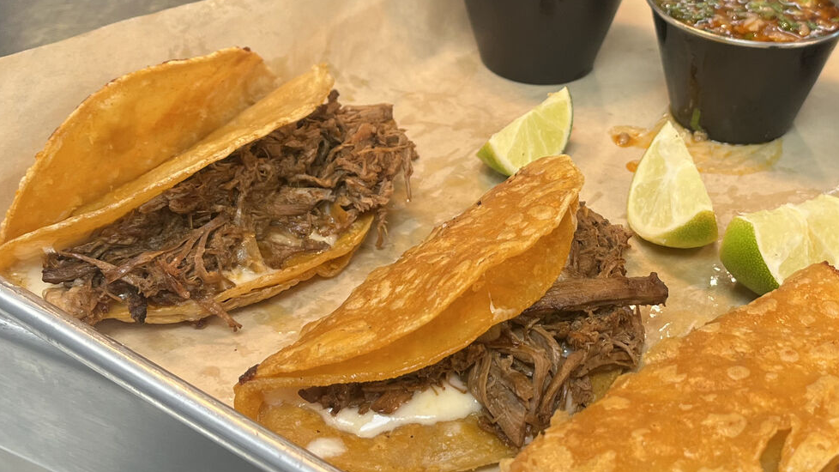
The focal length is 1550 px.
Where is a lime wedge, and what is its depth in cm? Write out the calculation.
Pixel: (670, 195)
Opposite edges: (657, 133), (682, 246)
Span in the image = √((682 - 657)² + (246 - 133)²) = 116 px
Physical span ≈ 3.7 cm
Depth = focal length × physical span / span in the image = 1550 × 3.7 / 116 = 49.4 cm
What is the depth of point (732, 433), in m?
0.38
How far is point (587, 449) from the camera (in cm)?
38.1
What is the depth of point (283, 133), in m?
0.49
